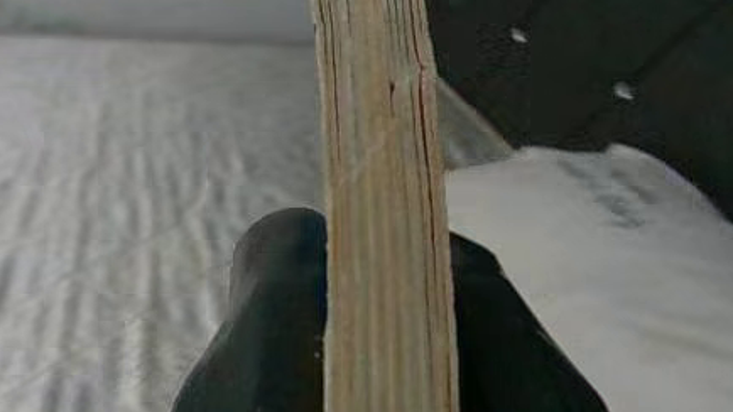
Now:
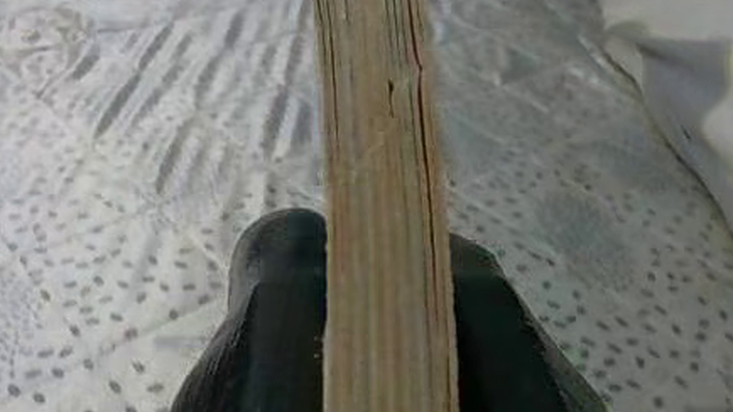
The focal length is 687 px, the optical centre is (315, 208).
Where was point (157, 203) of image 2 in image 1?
out of view
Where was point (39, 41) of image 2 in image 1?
out of view
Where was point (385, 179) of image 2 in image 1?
moved
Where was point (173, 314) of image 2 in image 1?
out of view
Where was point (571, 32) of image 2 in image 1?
hidden
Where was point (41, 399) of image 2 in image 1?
out of view
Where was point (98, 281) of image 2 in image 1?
out of view
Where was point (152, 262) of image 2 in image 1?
out of view
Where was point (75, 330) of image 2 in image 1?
out of view
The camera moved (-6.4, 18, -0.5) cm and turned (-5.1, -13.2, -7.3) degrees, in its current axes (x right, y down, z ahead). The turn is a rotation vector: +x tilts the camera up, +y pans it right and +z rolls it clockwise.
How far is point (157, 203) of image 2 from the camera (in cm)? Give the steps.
Match in image 1: out of view, so can't triangulate
Depth ≈ 50.3 cm
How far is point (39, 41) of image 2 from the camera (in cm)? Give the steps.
Match in image 1: out of view, so can't triangulate
Depth ≈ 70.8 cm
